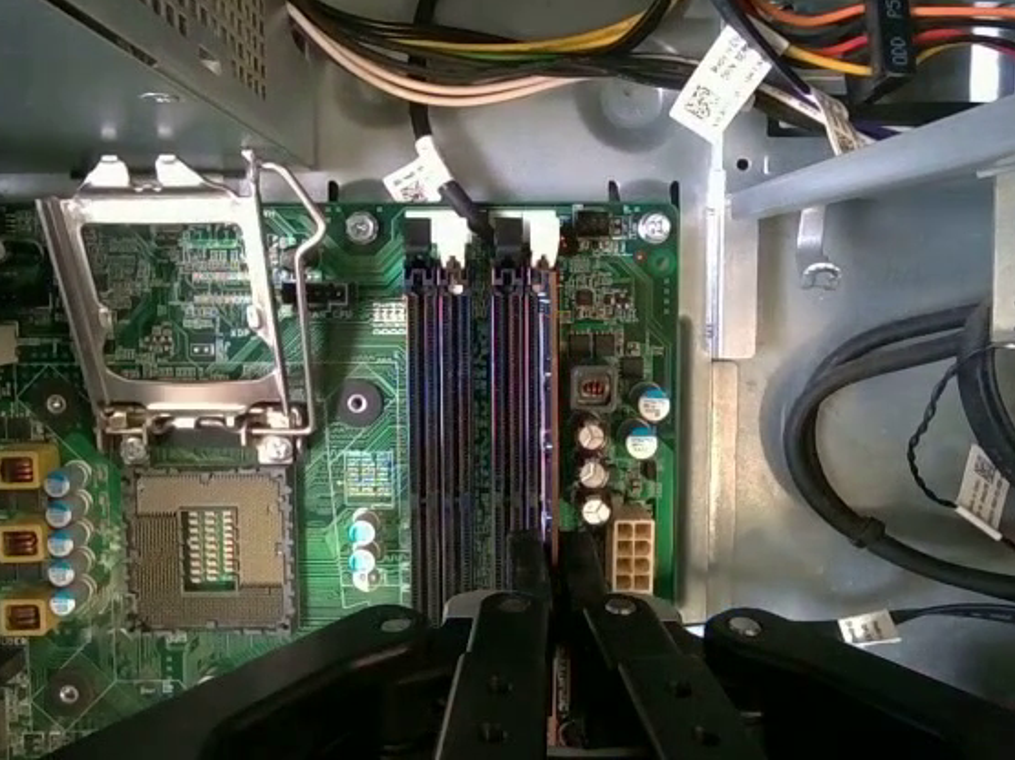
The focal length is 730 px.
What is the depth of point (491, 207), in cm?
18.0
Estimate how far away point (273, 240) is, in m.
0.176
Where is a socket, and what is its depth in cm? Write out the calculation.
Position in the image: (209, 541)
Edges: (131, 551), (290, 549)
Span in the image = sqrt((290 - 131)^2 + (551 - 549)^2) = 159 px
Real span ≈ 4.0 cm
Distance = focal length * real span / span in the image = 730 * 4.0 / 159 = 18.4 cm
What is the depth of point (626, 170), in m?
0.189
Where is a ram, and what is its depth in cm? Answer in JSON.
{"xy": [545, 415], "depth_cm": 16.9}
